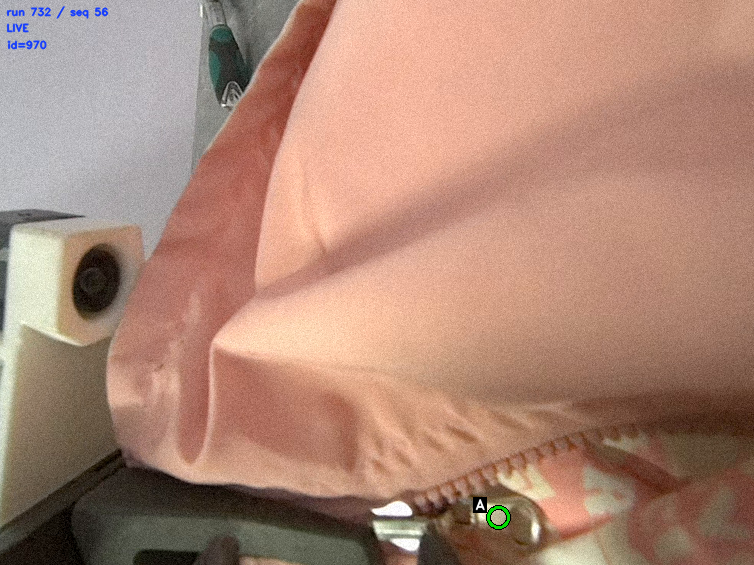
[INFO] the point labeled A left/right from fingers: right 3.7 centimeters
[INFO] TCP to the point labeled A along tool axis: 1.1 centimeters
